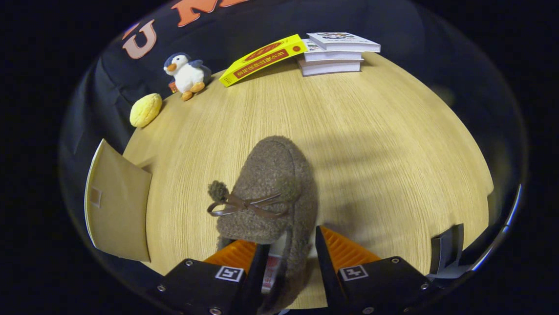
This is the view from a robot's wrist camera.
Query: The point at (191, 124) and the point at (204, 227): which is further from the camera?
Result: The point at (191, 124).
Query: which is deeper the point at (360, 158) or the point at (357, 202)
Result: The point at (360, 158).
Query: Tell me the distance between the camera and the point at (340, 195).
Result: Around 17.6 cm.
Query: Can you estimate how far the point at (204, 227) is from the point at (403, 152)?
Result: Around 31.7 cm.
